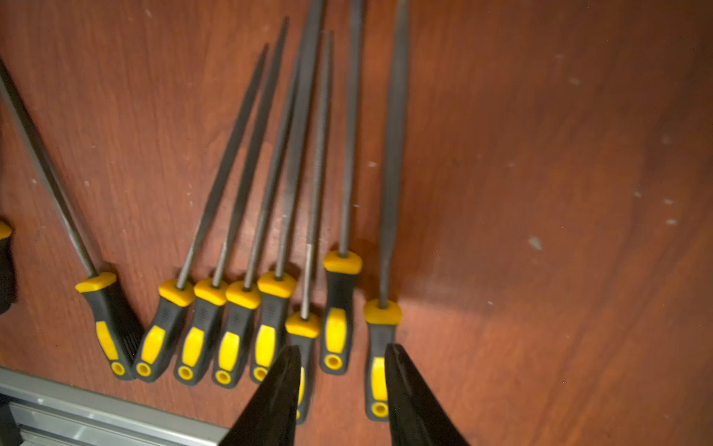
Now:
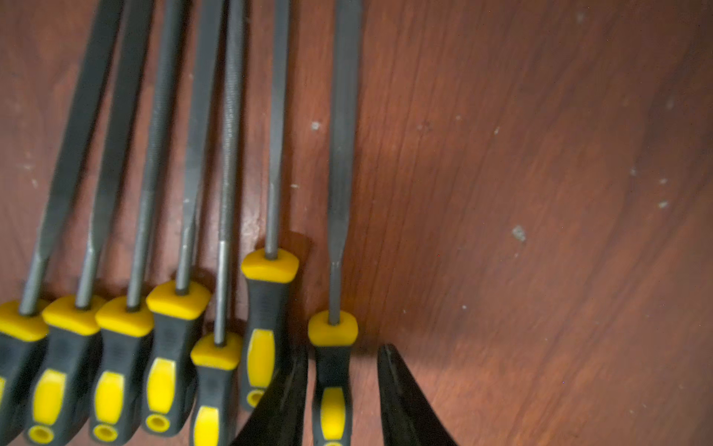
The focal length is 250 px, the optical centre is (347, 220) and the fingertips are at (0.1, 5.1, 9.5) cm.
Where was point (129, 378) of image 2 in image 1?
[242, 338]
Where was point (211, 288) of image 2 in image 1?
[296, 277]
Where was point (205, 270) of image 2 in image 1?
[294, 263]
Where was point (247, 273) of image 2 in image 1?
[326, 266]
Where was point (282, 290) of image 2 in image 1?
[351, 279]
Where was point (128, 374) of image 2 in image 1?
[242, 335]
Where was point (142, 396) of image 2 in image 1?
[249, 352]
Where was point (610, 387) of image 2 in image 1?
[639, 389]
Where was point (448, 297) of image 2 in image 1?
[477, 292]
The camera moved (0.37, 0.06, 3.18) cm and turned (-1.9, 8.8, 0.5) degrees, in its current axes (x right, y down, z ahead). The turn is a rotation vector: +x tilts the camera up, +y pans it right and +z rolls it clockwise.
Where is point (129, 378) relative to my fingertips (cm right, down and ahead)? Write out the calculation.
In image 1: (242, 338)
Lens distortion: small
Corrected for the turn = (242, 338) rotated by (1.9, -8.8, -0.5) degrees = (197, 338)
Parallax in x = 197 - 129 = 68 px
Pixels from centre = 197 - 347 = -150 px
Depth = (focal length × move right - pixels from centre × move ahead) / parallax = (250 × 0.37 - (-150) × 3.18) / 68 = (92.5 - (-477)) / 68 = 569.5 / 68 = 8.4 cm
Right of the camera ≈ -7.3 cm
Down from the camera ≈ 5.0 cm
From the fingertips = (right, down, depth) - fingertips = (-7.3, 5.0, 8.4) - (0.1, 5.1, 9.5) = (-7.4, -0.1, -1.1) cm
Would the fingertips close on that exact spot? no
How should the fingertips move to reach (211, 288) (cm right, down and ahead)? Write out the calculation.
In image 1: (296, 277)
Lens distortion: small
Corrected for the turn = (296, 277) rotated by (1.9, -8.8, -0.5) degrees = (255, 271)
Parallax in x = 255 - 211 = 44 px
Pixels from centre = 255 - 347 = -92 px
Depth = (focal length × move right - pixels from centre × move ahead) / parallax = (250 × 0.37 - (-92) × 3.18) / 44 = (92.5 - (-292.56)) / 44 = 385.06 / 44 = 8.8 cm
Right of the camera ≈ -4.8 cm
Down from the camera ≈ 2.2 cm
From the fingertips = (right, down, depth) - fingertips = (-4.8, 2.2, 8.8) - (0.1, 5.1, 9.5) = (-4.9, -2.9, -0.7) cm
Would the fingertips close on that exact spot? no
